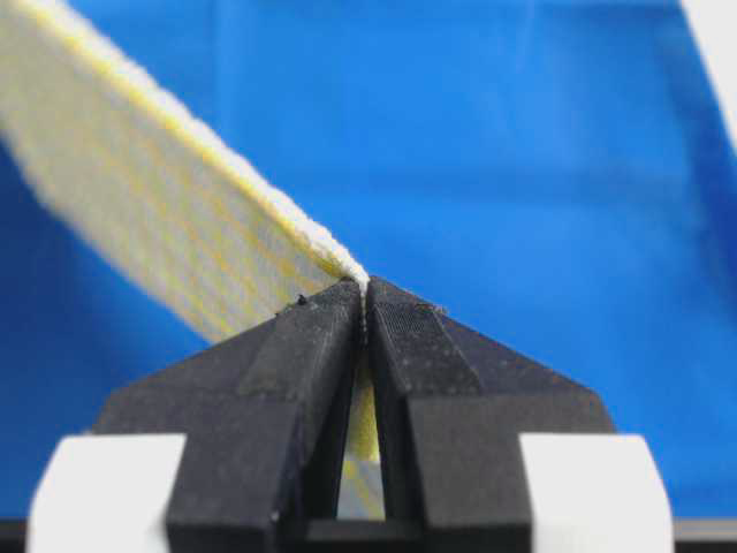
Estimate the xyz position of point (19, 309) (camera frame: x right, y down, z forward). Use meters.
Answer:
(-0.143, 0.016, 0.311)

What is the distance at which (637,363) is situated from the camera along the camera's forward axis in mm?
355

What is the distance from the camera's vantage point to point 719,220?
1.314 feet

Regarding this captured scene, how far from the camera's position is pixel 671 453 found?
0.337 meters

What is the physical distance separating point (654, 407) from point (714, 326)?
2.37 inches

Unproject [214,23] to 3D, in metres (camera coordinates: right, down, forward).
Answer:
(-0.077, -0.135, 0.398)

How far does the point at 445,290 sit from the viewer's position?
354mm

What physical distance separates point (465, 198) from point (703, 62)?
0.196 metres

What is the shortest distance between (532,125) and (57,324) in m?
0.266

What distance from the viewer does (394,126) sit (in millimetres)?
390

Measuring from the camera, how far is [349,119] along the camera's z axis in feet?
1.268

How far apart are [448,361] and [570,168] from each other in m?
0.330

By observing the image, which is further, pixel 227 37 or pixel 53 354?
pixel 227 37

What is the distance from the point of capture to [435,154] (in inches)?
15.26

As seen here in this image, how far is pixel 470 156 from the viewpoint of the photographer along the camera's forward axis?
1.284ft

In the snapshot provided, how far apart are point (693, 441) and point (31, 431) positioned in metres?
0.292

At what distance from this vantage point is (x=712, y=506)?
0.328m

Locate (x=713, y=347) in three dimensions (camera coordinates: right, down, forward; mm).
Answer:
(179, 38, 366)

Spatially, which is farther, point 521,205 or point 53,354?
point 521,205

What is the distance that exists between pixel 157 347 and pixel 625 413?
0.708ft
